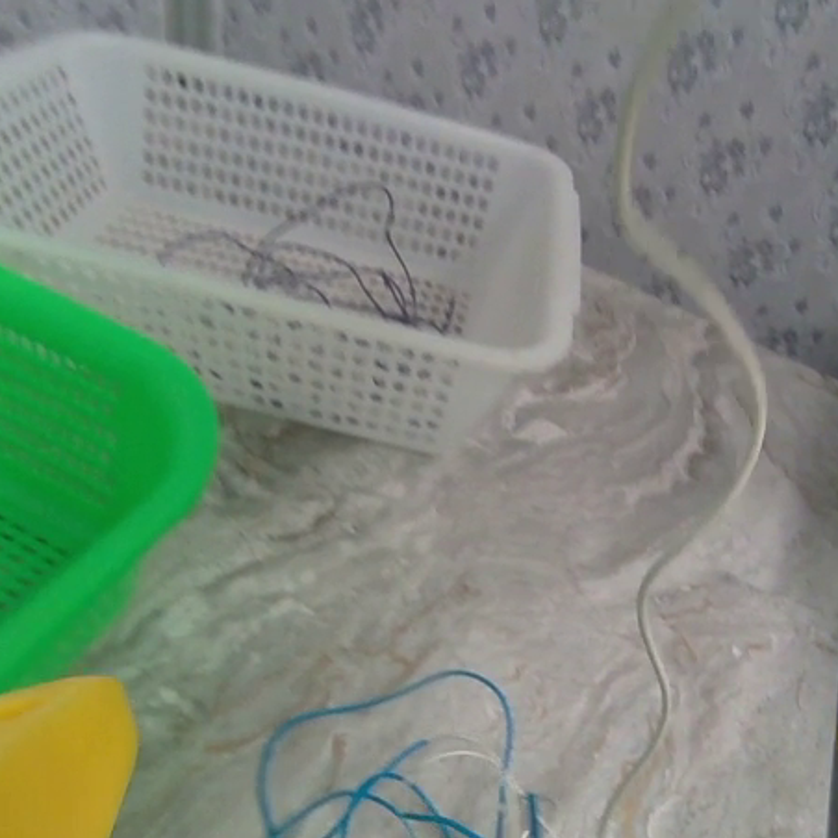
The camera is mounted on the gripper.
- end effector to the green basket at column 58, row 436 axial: 8.3 in
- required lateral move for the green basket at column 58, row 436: Left
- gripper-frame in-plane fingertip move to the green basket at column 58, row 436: Left: 7.3 in, down: 2.3 in
